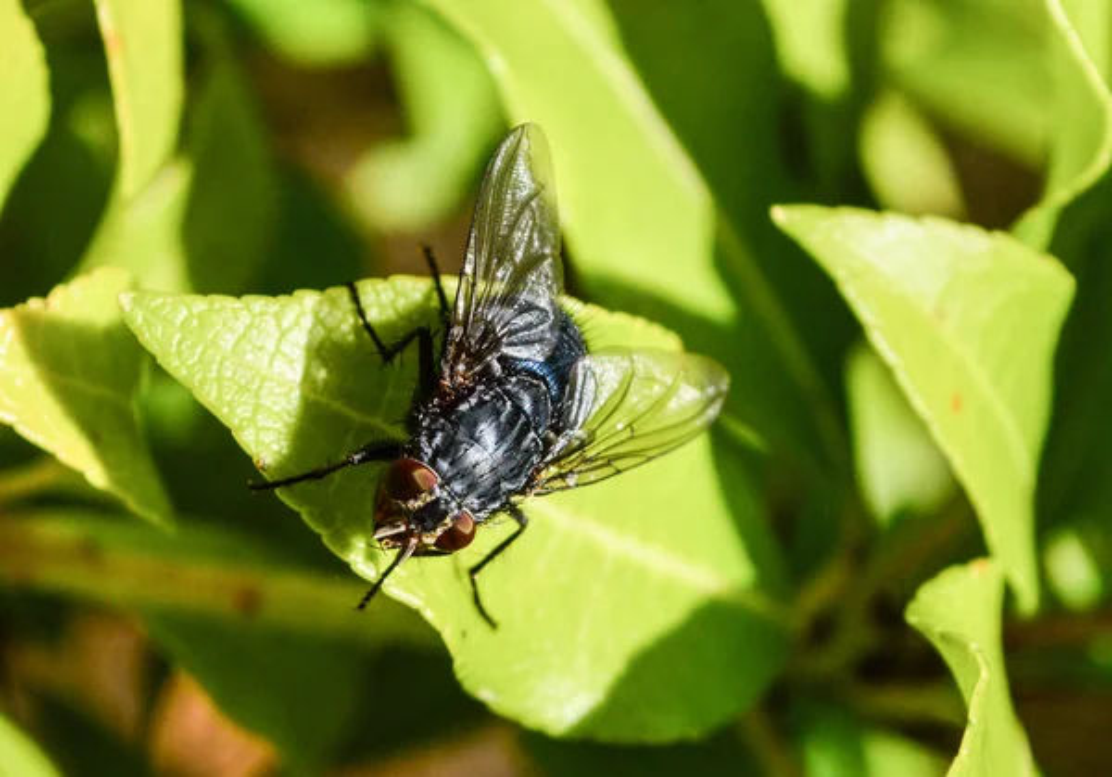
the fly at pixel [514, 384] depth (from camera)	3 inches.
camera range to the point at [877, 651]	3 inches.
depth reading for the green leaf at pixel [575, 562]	3 inches.
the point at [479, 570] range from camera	3 inches.
